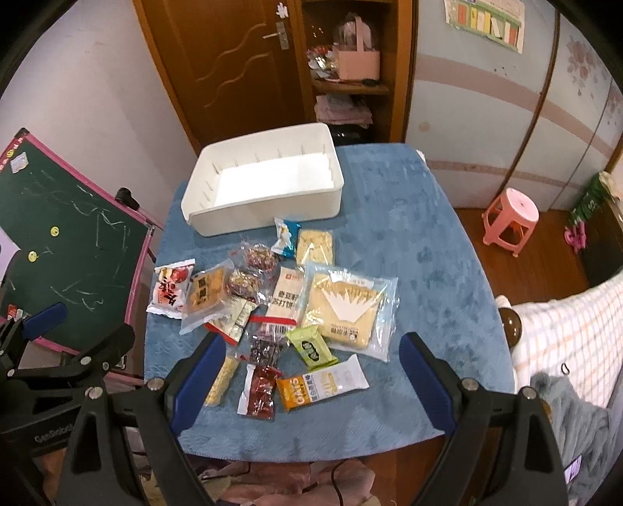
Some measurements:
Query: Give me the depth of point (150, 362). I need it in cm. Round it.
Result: ~35 centimetres
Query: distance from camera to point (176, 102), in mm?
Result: ~1099 millimetres
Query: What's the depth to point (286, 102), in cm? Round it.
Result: ~125 centimetres
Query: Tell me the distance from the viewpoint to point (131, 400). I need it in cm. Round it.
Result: ~6 centimetres
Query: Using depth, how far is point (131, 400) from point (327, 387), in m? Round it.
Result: ~0.28 metres
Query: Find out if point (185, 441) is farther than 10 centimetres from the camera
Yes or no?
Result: yes
